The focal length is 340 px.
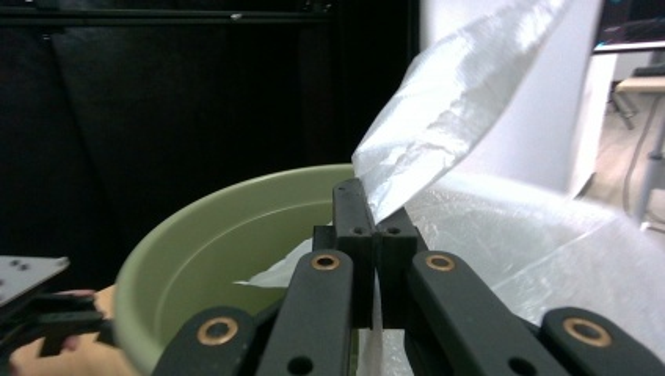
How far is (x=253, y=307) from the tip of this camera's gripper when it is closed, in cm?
19.7

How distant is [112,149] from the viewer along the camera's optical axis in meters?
1.078

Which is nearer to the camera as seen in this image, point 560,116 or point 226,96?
point 226,96

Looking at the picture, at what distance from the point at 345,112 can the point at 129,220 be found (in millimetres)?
987

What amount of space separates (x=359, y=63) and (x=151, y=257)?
4.687 ft

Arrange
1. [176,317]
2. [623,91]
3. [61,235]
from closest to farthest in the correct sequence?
[176,317], [61,235], [623,91]

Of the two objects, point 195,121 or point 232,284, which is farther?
point 195,121

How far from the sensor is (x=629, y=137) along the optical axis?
2.887m

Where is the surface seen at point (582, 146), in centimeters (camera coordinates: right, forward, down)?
(124.7, 168.1, -20.3)

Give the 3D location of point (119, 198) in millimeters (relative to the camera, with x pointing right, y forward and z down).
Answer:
(-701, 1124, 36)

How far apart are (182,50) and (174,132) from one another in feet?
0.912

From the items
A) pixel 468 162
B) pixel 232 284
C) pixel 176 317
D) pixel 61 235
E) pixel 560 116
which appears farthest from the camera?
pixel 468 162

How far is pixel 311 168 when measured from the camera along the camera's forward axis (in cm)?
29.0

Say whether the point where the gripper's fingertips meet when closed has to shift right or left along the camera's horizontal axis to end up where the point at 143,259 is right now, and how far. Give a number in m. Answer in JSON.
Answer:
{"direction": "left", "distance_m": 0.110}

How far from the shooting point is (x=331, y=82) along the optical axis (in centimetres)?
157.6

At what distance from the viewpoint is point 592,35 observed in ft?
4.455

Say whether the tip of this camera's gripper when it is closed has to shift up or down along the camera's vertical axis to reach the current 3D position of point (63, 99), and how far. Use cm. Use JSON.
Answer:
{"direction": "up", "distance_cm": 25.8}

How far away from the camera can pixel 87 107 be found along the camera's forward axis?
1.008m

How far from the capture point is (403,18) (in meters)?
1.307

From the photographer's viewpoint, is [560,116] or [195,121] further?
[560,116]

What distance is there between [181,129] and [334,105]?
706 mm

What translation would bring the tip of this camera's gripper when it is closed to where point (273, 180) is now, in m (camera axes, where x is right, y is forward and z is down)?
(-0.056, 0.166, -0.012)

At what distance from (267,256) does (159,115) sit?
106.3 centimetres

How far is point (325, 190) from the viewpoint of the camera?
29.1 cm

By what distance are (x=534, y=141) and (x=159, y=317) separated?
5.875ft

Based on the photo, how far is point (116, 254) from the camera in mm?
1155

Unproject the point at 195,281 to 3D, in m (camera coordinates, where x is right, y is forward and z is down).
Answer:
(-0.091, 0.226, 0.063)
